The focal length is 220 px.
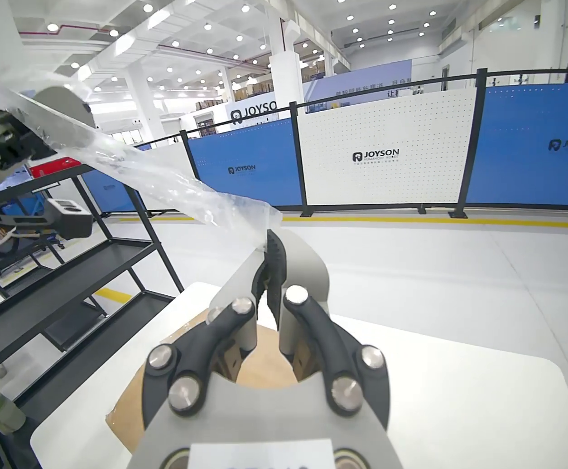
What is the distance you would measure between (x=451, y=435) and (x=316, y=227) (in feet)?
6.117

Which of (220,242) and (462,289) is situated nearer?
(462,289)

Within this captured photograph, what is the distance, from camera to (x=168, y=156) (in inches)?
109.49

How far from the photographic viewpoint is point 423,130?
72.39 inches

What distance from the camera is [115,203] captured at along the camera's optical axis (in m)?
3.380

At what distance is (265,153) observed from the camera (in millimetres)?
2383

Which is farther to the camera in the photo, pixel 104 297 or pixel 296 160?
pixel 296 160

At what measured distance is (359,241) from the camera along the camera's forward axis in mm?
1856

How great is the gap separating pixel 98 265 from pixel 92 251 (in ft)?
0.633

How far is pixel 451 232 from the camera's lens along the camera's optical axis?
5.868 ft

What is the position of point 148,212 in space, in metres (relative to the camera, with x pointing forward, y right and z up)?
(3.254, -2.091, 0.308)

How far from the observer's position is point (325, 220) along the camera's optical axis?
2.286 metres

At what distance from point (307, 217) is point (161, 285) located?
1.518 metres

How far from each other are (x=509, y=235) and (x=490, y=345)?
3.770ft

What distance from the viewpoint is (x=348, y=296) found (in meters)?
1.344

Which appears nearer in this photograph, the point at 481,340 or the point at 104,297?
the point at 481,340

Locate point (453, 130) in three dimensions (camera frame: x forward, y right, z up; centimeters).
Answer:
(175.8, 138.6, 83.9)

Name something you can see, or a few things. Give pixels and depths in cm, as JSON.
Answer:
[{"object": "black shelf rack", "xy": [83, 276], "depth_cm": 72.9}, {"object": "closed cardboard box", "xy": [128, 403], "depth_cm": 29.9}, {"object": "white table", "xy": [445, 380], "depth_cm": 40.9}]
